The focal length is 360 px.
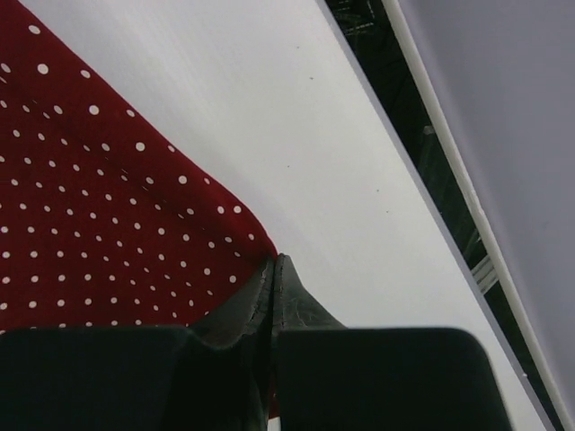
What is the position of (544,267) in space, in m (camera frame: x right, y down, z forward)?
(0.221, 0.042, 0.305)

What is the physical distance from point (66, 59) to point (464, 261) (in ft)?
1.035

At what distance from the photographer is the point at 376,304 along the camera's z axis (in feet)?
0.880

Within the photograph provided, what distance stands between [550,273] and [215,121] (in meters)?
0.302

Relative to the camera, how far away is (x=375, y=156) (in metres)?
0.276

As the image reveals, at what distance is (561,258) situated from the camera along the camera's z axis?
287 millimetres

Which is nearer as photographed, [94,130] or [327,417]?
[327,417]

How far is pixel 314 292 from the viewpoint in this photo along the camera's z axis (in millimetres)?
249

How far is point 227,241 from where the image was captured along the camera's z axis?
0.589ft

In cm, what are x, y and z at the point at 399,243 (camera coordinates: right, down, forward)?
(8.7, 2.0, 28.0)

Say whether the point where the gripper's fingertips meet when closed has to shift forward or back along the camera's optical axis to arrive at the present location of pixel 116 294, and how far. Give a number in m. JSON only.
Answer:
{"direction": "forward", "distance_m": 0.039}

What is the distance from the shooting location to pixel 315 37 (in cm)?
26.0

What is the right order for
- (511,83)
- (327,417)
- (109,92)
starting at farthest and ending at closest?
(511,83) → (109,92) → (327,417)

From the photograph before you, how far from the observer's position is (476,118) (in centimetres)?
28.2

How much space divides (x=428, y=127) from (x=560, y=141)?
102mm

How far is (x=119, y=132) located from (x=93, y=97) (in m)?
0.019

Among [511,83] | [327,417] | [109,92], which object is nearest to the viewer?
[327,417]

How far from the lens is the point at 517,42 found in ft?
0.748

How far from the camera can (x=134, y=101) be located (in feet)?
0.689

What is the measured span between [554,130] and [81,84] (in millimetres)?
287

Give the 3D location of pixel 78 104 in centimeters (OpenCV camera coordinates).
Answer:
(-9.7, -5.2, 16.2)

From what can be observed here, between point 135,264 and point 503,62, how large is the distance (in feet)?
0.883

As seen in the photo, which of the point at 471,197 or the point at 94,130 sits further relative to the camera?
the point at 471,197

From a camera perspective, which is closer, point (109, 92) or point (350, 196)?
point (109, 92)

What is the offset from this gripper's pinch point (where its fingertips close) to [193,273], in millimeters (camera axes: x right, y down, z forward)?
(-45, 10, 38)

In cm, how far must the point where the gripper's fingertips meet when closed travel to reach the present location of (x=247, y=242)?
3.2

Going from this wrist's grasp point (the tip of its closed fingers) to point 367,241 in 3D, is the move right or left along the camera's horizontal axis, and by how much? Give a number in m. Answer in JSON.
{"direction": "right", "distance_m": 0.064}
